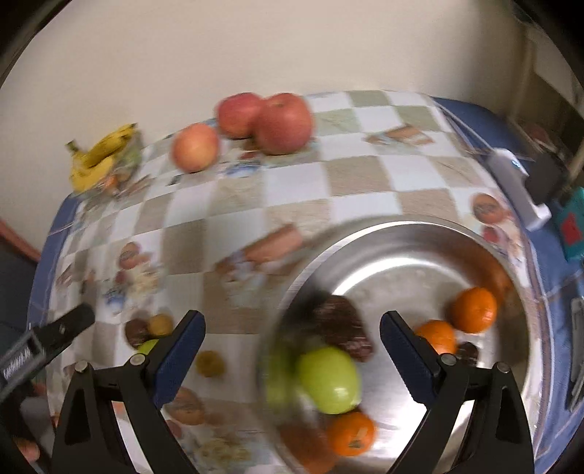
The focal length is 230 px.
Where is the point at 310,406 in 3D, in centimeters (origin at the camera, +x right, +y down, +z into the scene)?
(1.5, 11.9, 14.1)

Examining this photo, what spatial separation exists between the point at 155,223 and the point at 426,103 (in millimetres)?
455

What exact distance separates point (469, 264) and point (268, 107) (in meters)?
0.27

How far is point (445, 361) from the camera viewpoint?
0.06 metres

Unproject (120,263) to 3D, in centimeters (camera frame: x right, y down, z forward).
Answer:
(-23.5, 1.8, 24.4)

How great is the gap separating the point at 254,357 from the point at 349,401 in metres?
0.09

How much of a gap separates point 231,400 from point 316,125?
0.35m

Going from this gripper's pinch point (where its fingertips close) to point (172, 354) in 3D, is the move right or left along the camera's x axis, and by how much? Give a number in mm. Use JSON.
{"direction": "left", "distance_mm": 47}

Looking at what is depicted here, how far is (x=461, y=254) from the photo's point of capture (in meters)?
0.15

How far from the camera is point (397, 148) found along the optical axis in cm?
23.8

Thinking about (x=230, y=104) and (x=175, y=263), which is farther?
(x=230, y=104)

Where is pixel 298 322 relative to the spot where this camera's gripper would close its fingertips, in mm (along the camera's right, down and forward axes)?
(5, 17, 32)

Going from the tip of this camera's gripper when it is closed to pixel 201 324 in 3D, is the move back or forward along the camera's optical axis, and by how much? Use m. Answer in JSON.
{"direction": "back", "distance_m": 0.028}

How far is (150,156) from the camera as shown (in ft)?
1.18

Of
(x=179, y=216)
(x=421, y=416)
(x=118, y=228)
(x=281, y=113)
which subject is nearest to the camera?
(x=421, y=416)

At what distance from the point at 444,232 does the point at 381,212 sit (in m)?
0.06

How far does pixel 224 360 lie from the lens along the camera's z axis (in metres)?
0.17

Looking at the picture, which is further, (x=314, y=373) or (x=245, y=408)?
(x=245, y=408)

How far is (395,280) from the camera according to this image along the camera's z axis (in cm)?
17.3

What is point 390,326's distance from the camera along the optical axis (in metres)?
0.10

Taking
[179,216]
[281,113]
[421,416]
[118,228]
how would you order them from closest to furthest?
[421,416]
[281,113]
[179,216]
[118,228]

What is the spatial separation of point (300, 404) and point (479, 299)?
0.518 ft

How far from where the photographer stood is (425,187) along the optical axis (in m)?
0.20

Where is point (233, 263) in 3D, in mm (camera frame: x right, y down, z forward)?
(-55, 12, 209)

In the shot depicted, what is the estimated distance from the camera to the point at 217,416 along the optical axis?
0.490 ft

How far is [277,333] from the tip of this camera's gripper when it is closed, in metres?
0.03
